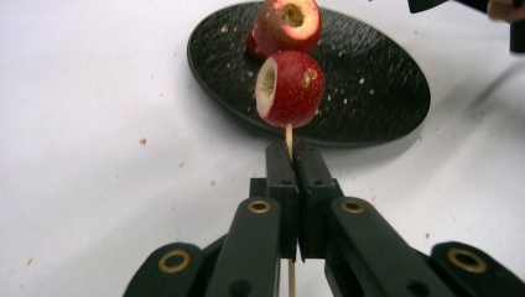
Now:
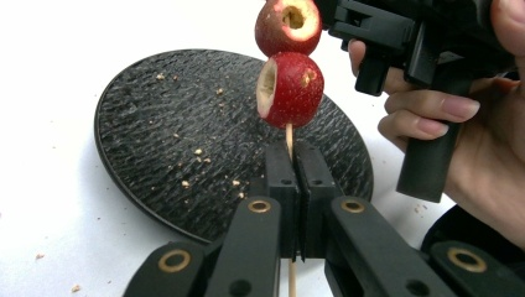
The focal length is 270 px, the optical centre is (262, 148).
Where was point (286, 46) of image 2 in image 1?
moved
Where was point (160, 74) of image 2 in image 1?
[223, 28]
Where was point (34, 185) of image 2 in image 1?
[158, 121]
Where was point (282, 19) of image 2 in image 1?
moved
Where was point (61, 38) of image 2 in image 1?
[133, 15]
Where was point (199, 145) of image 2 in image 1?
hidden
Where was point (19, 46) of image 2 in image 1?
[107, 26]
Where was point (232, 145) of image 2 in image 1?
hidden
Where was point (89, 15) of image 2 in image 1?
out of view
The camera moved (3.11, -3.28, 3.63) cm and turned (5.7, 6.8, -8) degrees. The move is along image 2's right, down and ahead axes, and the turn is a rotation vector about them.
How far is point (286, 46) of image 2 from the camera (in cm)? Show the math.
In image 1: it moved, so can't triangulate
Estimated depth ≈ 9.9 cm
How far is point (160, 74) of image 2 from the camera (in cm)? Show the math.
In image 1: (223, 28)
Lens distortion: small
Without the rotation = (223, 28) rotated by (-5.7, -6.8, 8) degrees = (207, 50)
Shift in x = 207 - 160 = 47 px
Pixels from centre = 207 - 262 = -55 px
Depth = (focal length * move right - pixels from centre * move ahead) / shift = (270 * 3.11 - (-55) * 3.63) / 47 = (839.7 - (-199.65)) / 47 = 1039.35 / 47 = 22.1 cm
